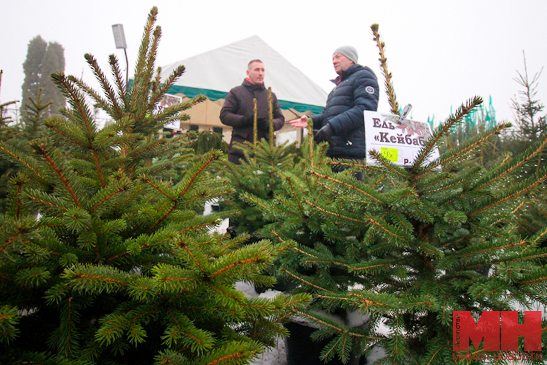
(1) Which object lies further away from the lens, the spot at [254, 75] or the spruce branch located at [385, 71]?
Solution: The spot at [254, 75] is further away.
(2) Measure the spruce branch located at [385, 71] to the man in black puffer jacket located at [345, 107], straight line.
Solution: Around 1.43 meters.
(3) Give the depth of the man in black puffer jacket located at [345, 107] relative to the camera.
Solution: That's 3.02 meters.
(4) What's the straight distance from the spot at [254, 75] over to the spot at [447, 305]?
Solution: approx 2.88 meters
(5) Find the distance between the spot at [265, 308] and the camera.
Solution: It's 1.12 meters away.
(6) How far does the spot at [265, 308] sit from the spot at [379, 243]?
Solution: Around 0.62 meters, point to point.
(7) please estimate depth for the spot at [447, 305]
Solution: Looks like 1.34 meters.
